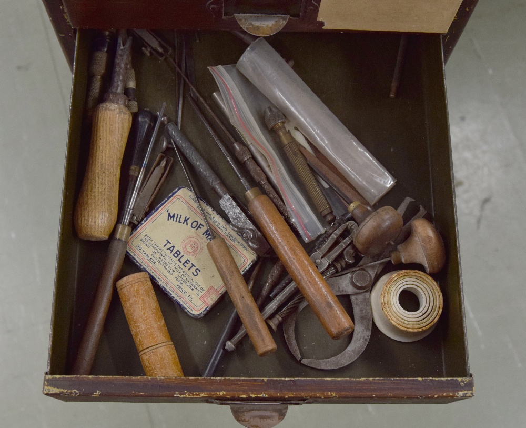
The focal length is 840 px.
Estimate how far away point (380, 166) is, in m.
0.715
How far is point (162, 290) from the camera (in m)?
0.693
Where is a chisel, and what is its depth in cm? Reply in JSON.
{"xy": [115, 256], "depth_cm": 67.9}
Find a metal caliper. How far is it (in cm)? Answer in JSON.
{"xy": [354, 290], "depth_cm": 68.1}
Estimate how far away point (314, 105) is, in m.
0.721
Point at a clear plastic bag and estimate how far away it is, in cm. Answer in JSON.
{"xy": [261, 136], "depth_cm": 71.5}
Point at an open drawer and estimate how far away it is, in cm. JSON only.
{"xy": [195, 340], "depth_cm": 68.8}
